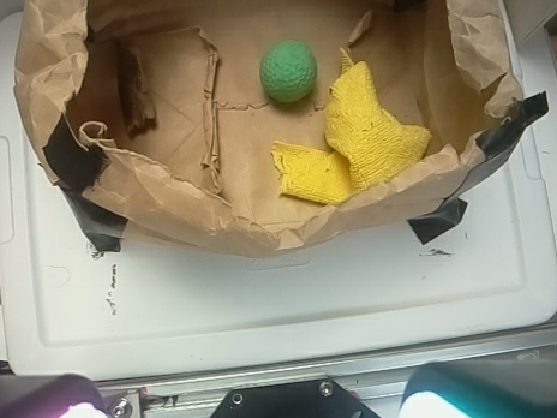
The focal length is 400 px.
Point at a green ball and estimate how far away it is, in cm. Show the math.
Location: (288, 65)
Edges: (288, 41), (288, 101)
Apparent size = 101 - 41 = 60 px
Real size ≈ 4.0 cm
Distance from the camera = focal length * real size / apparent size = 400 * 4.0 / 60 = 26.7 cm
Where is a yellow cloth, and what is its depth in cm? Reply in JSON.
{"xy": [376, 147], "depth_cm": 24.1}
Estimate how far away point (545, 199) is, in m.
0.29
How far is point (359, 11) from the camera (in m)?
0.29
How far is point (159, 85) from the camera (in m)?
0.29
